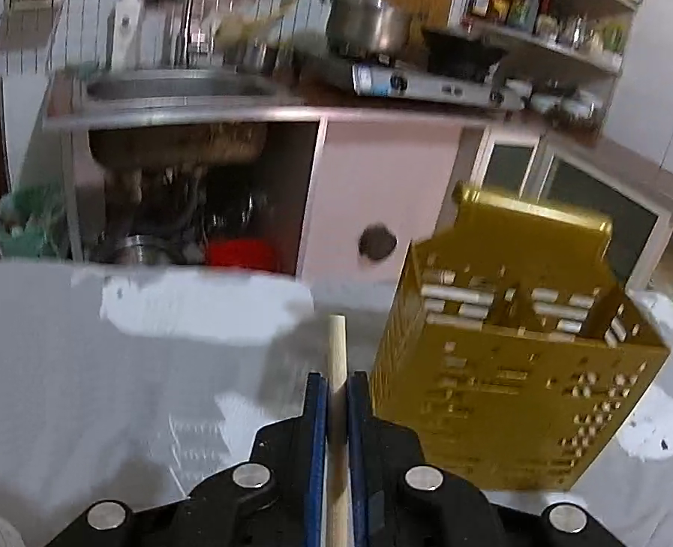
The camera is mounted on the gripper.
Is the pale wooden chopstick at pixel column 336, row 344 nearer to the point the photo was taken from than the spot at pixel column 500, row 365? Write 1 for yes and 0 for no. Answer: 1
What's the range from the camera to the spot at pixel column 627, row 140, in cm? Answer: 169.8 cm.
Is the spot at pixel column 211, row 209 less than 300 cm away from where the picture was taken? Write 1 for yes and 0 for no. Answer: 1
